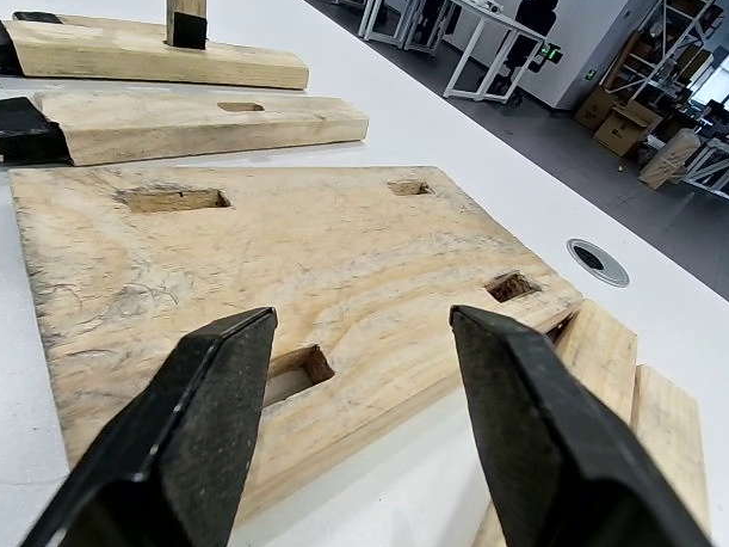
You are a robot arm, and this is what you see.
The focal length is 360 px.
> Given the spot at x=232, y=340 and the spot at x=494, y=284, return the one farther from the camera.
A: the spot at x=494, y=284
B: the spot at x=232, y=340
A
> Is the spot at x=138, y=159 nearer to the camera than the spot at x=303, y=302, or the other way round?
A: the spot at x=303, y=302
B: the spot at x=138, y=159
A
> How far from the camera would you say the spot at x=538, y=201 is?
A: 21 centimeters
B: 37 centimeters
B
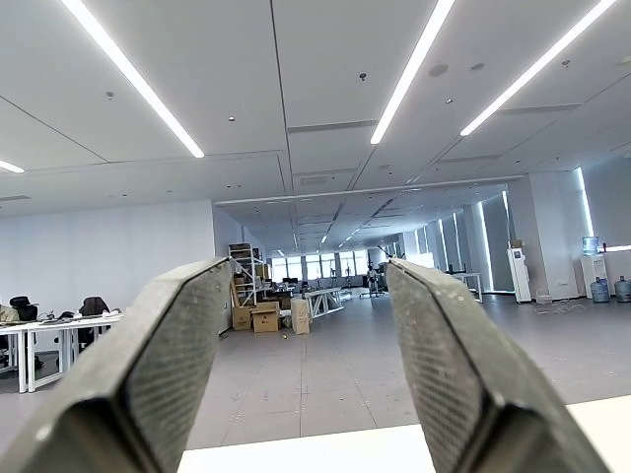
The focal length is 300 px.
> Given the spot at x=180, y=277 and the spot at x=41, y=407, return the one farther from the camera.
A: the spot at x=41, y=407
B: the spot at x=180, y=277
B
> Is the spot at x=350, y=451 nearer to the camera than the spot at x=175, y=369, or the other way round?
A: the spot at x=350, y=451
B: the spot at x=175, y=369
B
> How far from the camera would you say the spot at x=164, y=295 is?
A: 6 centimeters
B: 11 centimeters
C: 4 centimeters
A
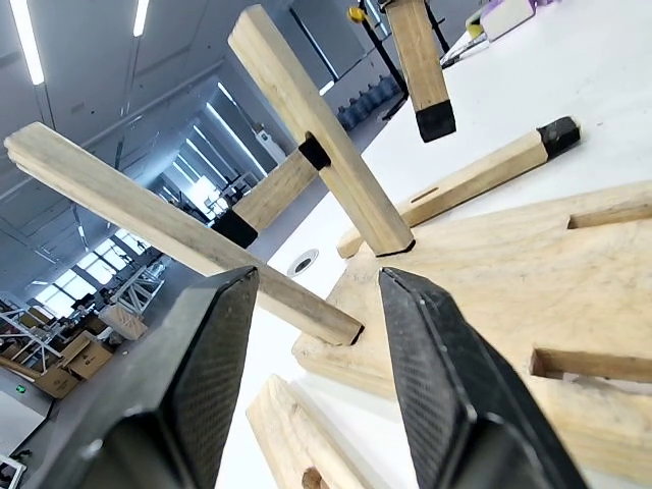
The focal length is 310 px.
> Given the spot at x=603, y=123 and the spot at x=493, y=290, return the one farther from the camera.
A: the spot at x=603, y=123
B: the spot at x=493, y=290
A
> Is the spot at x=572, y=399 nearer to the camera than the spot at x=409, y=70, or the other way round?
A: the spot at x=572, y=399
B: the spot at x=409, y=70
A
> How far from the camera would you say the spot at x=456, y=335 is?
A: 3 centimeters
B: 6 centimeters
B
